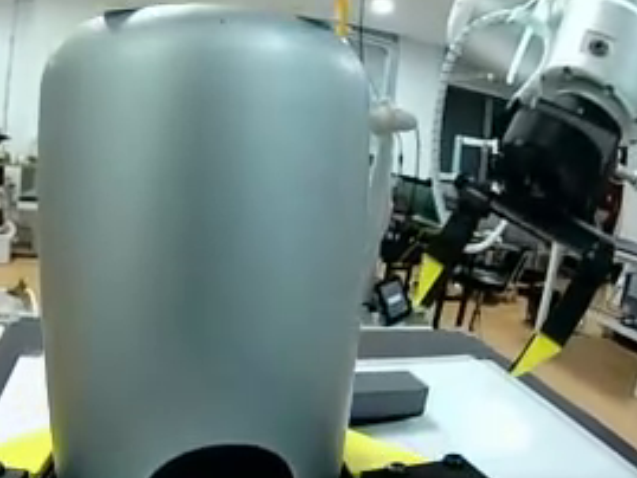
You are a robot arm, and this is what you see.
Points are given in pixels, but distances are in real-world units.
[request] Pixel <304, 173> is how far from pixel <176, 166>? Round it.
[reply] 0.02 m
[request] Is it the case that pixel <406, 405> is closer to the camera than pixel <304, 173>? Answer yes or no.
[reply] no
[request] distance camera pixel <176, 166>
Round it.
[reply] 0.07 m
